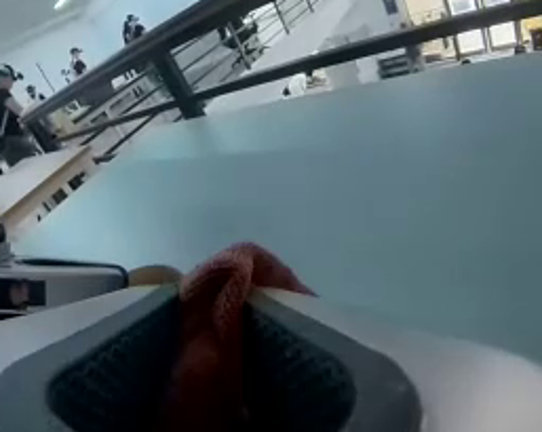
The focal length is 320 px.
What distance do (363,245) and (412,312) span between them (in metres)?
0.09

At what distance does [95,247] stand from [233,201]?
0.27 m

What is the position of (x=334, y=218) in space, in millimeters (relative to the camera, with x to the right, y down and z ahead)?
(70, 3, 365)

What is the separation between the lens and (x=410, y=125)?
0.42 meters

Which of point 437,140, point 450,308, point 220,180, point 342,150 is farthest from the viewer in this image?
point 220,180

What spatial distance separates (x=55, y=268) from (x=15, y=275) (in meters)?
0.03

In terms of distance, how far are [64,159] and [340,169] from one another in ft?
4.42

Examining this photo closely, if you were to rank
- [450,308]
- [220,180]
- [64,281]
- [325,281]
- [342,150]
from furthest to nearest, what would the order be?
[220,180] > [342,150] > [325,281] > [450,308] > [64,281]

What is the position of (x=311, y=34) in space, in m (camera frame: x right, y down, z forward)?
(0.786, -3.020, 4.895)

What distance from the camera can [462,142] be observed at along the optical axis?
35.6cm

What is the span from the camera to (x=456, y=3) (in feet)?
19.70

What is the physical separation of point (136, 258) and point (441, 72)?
56.5cm

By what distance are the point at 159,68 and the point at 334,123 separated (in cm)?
64.3

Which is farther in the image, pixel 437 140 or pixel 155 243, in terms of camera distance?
pixel 155 243

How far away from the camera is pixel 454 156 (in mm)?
347

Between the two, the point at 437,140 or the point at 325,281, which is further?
the point at 437,140

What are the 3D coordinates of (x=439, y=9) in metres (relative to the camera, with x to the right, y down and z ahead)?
(4.205, -4.526, 6.252)

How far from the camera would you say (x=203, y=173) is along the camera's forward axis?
1.873 ft

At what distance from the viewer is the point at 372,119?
47.4cm

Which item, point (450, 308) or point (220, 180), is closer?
point (450, 308)

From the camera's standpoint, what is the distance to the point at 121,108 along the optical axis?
2.74 metres

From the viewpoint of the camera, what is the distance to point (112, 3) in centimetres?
479.6

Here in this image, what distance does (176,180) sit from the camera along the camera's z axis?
0.59 m
